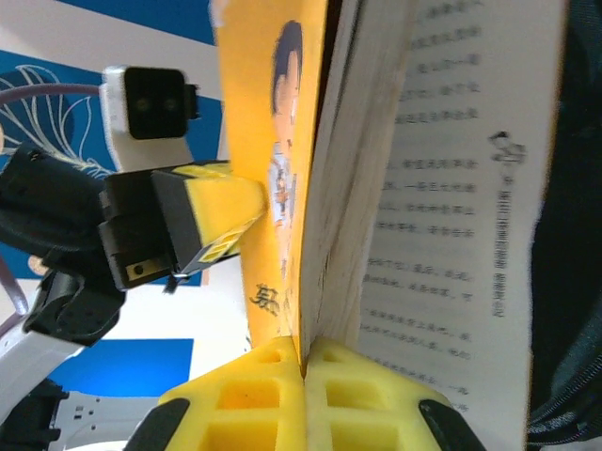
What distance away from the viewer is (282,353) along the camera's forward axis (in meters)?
0.082

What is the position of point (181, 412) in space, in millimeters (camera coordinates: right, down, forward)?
(-19, 30, 59)

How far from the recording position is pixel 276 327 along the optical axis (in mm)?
189

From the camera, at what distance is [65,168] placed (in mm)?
259

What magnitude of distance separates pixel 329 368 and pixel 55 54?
0.818 m

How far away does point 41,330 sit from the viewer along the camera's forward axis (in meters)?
0.307

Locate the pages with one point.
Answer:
[324, 235]

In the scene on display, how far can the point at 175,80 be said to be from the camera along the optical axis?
0.229 meters

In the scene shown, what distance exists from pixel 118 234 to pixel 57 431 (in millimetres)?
365

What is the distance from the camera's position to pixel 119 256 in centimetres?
20.9

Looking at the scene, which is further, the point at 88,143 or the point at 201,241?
the point at 88,143

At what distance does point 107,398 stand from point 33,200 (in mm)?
347

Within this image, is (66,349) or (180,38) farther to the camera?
(180,38)

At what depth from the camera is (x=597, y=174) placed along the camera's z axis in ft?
0.606

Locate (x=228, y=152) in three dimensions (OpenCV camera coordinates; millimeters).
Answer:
(-154, -158, 804)

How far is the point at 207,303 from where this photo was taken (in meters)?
0.837

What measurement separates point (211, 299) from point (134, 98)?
675 millimetres

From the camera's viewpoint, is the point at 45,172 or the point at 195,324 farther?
the point at 195,324
